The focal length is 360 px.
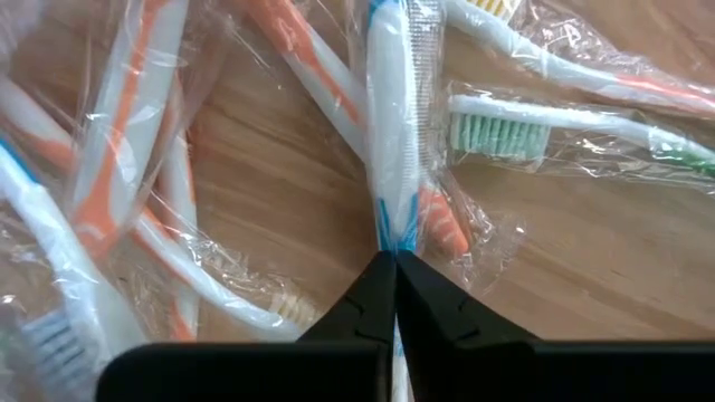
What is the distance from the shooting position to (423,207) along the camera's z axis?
11.2 cm

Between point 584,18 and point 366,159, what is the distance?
7.9 centimetres

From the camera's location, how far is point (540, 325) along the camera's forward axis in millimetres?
138

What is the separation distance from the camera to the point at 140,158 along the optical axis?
0.09 m

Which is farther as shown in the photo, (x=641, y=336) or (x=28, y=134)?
(x=641, y=336)

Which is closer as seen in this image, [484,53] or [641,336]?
[484,53]

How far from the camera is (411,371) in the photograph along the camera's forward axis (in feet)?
0.27

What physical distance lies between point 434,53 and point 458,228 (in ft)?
0.18

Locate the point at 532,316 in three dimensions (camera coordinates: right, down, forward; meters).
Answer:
(0.064, 0.044, 0.137)

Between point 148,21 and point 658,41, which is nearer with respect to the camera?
point 148,21

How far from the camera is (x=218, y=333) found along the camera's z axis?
127 mm

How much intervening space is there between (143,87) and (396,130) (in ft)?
0.21

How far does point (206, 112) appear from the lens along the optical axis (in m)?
0.11

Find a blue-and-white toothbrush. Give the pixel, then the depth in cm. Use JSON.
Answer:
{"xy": [388, 134], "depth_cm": 9.8}

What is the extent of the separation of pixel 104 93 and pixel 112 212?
2.9cm

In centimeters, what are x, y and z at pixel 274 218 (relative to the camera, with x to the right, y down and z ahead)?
(-3.0, 0.6, 11.9)

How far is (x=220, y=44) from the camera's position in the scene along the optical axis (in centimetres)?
10.4

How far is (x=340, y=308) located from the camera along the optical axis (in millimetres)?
68
